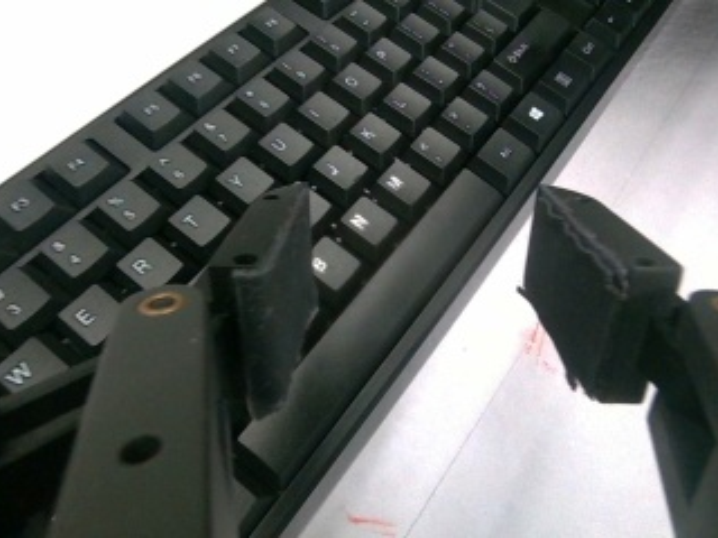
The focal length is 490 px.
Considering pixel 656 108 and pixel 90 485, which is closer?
pixel 90 485

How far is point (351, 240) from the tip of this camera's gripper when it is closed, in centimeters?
4.6

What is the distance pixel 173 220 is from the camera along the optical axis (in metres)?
0.145

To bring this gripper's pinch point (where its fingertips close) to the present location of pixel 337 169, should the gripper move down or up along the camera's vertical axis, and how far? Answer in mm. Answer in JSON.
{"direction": "up", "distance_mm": 27}

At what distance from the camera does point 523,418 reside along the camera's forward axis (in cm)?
14.8

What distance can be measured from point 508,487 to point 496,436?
15 millimetres

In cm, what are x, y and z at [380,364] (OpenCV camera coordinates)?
(0.6, 2.7, 13.8)

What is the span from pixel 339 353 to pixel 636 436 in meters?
0.098

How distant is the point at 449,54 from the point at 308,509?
16.4cm

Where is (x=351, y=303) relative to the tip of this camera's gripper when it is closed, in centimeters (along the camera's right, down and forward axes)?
(-1.3, 1.5, 3.4)

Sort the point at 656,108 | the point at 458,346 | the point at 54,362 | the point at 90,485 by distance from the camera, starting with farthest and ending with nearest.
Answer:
the point at 656,108 → the point at 458,346 → the point at 54,362 → the point at 90,485

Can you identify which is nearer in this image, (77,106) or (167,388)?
(167,388)

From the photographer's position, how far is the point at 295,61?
0.175m

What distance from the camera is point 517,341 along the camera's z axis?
0.520 ft

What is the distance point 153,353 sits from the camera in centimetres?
6.9

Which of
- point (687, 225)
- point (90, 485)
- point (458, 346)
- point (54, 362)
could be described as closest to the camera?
point (90, 485)

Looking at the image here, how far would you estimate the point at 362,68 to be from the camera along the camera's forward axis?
0.176m

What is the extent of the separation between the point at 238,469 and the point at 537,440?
0.087 meters

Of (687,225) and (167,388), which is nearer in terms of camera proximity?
(167,388)

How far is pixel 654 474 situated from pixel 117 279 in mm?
168

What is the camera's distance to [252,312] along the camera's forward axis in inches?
3.26

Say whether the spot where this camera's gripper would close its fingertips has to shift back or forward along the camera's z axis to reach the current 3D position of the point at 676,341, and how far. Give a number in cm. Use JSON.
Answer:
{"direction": "back", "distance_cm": 3.5}

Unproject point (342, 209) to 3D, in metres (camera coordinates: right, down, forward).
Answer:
(-0.005, -0.019, 0.158)

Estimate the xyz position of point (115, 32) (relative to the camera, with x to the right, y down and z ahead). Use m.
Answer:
(-0.100, -0.098, 0.206)

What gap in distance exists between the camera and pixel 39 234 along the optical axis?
0.470 ft

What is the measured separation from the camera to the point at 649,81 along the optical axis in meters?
0.218

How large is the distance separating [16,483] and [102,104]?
0.531 feet
